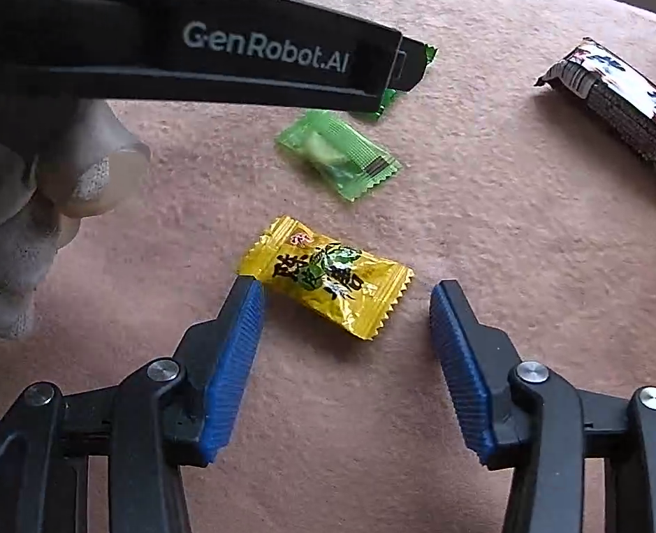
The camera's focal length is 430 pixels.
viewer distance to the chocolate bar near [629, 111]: 125 millimeters
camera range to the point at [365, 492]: 108 millimeters
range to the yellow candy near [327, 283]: 128 millimeters
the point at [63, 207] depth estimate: 92 millimeters
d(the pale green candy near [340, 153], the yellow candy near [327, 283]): 54 millimeters
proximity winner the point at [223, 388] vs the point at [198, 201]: The point at [223, 388]
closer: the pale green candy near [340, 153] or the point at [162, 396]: The point at [162, 396]
